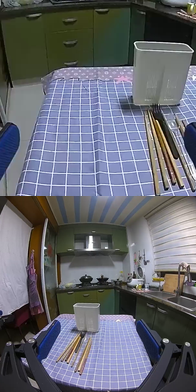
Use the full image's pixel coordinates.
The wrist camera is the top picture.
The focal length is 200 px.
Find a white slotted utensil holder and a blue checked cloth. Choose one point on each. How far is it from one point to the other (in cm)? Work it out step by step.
White slotted utensil holder: pixel (162, 74), depth ≈ 47.8 cm
Blue checked cloth: pixel (90, 148), depth ≈ 38.7 cm
Difference across the image ≈ 22.9 cm
Depth difference = 47.8 − 38.7 = 9.1 cm
Distance = √(difference across the image² + depth difference²) = √(22.9² + 9.1²) = 24.6 cm
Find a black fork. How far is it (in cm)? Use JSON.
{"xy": [163, 127], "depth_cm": 43.8}
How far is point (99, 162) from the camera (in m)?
0.35
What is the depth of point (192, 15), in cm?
129.4
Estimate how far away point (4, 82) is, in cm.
163.2
